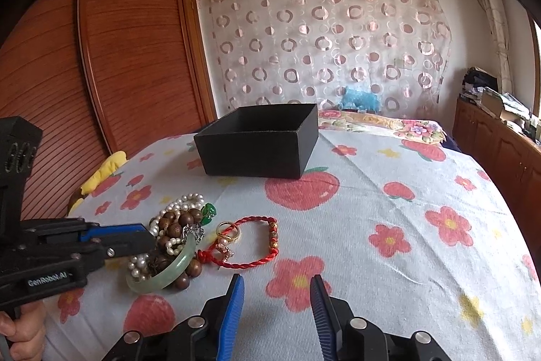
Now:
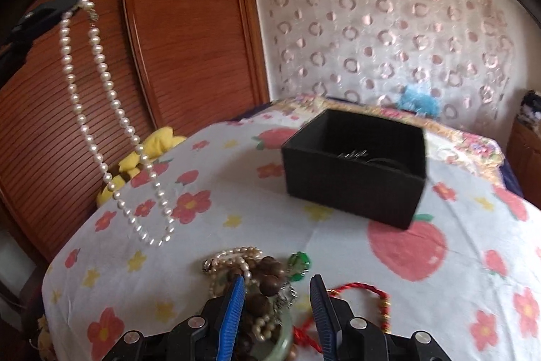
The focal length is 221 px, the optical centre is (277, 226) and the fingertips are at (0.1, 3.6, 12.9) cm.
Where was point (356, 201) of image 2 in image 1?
[252, 165]
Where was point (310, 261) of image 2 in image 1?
[215, 209]
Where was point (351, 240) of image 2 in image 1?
[250, 192]
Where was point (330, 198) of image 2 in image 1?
[235, 168]
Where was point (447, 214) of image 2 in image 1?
[344, 164]
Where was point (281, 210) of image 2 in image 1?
[201, 186]
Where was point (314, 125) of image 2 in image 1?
[226, 120]
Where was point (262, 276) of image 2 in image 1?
[180, 214]
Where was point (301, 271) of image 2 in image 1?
[209, 216]
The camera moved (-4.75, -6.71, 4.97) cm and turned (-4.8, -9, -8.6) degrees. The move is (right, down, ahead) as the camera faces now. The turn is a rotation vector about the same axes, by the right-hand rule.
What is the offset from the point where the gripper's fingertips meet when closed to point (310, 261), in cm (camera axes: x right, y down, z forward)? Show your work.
Match in image 1: (215, 209)
Lens distortion: small
With the camera's turn undone = (215, 209) rotated by (4.8, 9, 8.6) degrees = (255, 185)
Parallax in y = 185 − 261 = -76 px
Pixels from centre = 185 − 226 = -41 px
Depth = (focal length × move down − pixels from centre × move ahead) / parallax = (221 × (-6.71) − (-41) × 4.97) / (-76) = (-1482.91 − (-203.77)) / (-76) = -1279.14 / (-76) = 16.8 cm
Right of the camera = (x − centre x) × depth / focal length = (310 − 277) × 16.8 / 221 = 2.5 cm
Down from the camera = (y − centre y) × depth / focal length = (261 − 226) × 16.8 / 221 = 2.7 cm
Offset = (right, down, depth) − fingertips = (2.5, 2.7, 16.8) − (0.1, 3.6, 12.9) = (2.4, -0.9, 3.9) cm
Between the fingers? no
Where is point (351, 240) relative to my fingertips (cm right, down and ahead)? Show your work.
Match in image 1: (250, 192)
Lens distortion: small
With the camera's turn undone = (250, 192) rotated by (4.8, 9, 8.6) degrees = (291, 172)
Parallax in y = 172 − 240 = -68 px
Pixels from centre = 172 − 226 = -54 px
Depth = (focal length × move down − pixels from centre × move ahead) / parallax = (221 × (-6.71) − (-54) × 4.97) / (-68) = (-1482.91 − (-268.38)) / (-68) = -1214.53 / (-68) = 17.9 cm
Right of the camera ≈ 6.3 cm
Down from the camera ≈ 1.1 cm
Offset = (right, down, depth) − fingertips = (6.3, 1.1, 17.9) − (0.1, 3.6, 12.9) = (6.2, -2.5, 5.0) cm
Between the fingers? no
